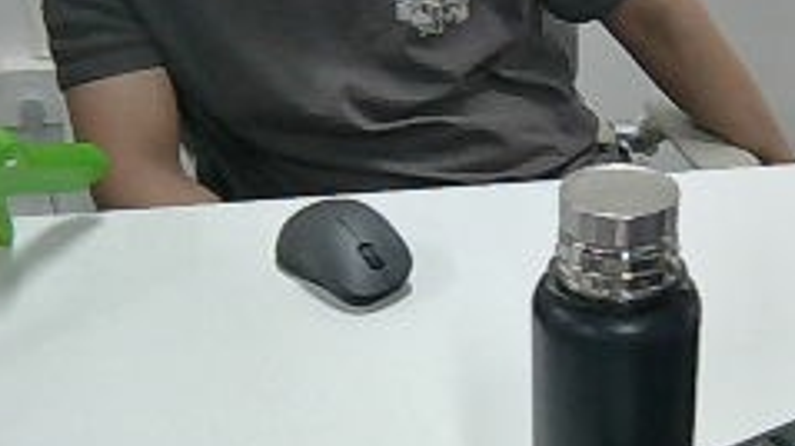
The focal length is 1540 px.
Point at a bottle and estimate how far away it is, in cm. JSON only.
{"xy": [610, 301], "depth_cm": 60.6}
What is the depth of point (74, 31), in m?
1.24
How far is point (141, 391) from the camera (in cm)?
87.8
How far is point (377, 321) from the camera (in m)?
0.94
